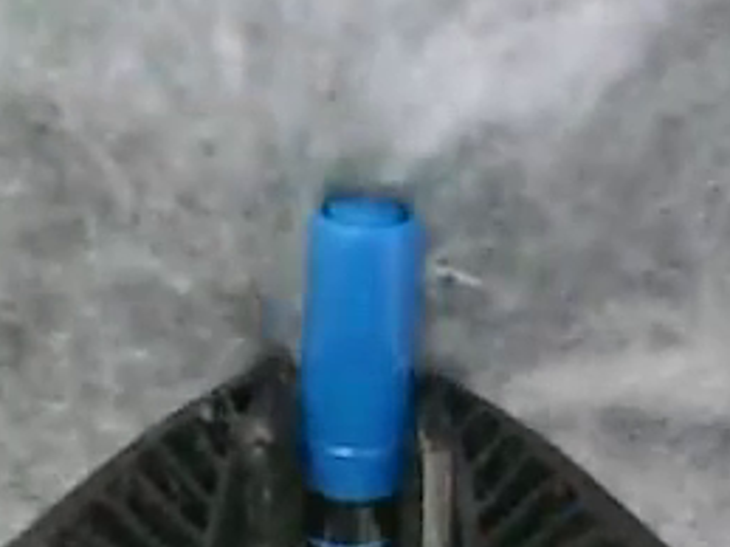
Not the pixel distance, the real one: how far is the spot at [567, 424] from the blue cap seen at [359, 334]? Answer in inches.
1.0 inches
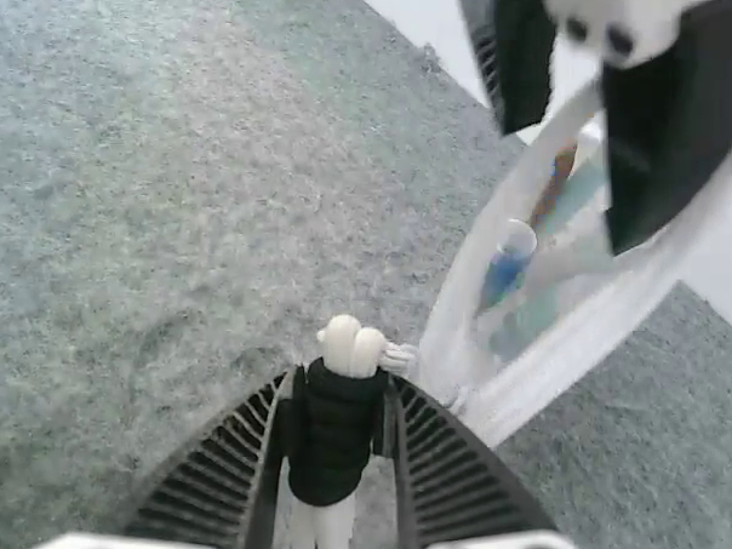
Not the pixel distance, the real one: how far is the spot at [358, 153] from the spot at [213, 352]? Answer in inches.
6.8 inches
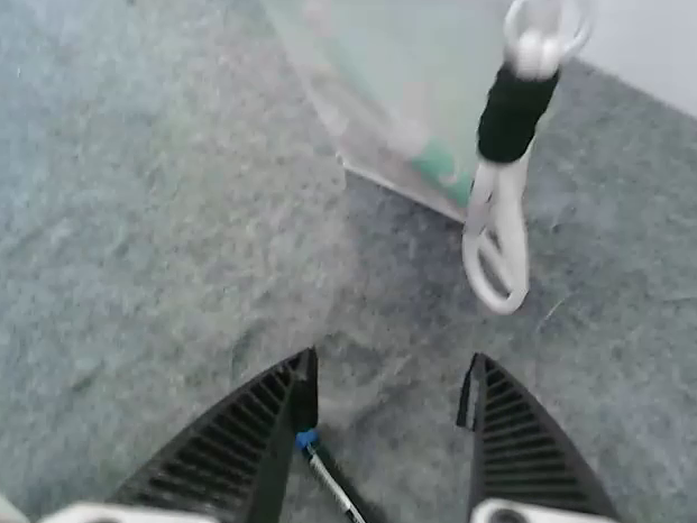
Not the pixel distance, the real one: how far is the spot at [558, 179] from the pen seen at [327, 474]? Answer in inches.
9.0 inches
